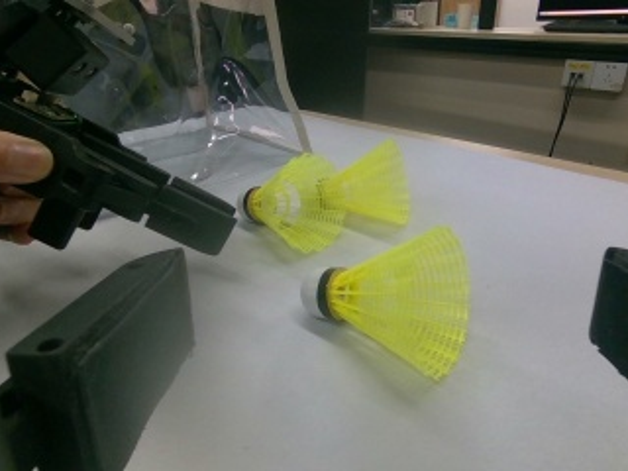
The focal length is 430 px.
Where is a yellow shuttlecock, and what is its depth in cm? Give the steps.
Location: (285, 205)
Edge pixels: (276, 175), (327, 245)
Size in the image = √((327 − 276)² + (245 − 175)²) = 87 px
Real size ≈ 5.9 cm
Distance = focal length × real size / size in the image = 430 × 5.9 / 87 = 29.2 cm
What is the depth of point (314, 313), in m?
0.216
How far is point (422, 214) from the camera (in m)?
0.333
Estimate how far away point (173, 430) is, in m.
0.166
